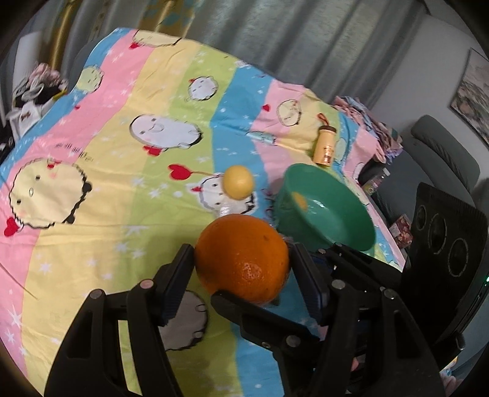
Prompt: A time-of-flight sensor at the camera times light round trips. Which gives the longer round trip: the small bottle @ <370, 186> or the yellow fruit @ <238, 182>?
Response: the small bottle

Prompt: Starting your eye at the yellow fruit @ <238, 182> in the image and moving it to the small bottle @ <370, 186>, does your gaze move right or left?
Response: right

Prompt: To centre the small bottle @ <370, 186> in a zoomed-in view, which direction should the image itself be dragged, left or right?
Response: left

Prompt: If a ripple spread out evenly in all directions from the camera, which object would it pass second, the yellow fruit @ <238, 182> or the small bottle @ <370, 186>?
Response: the small bottle

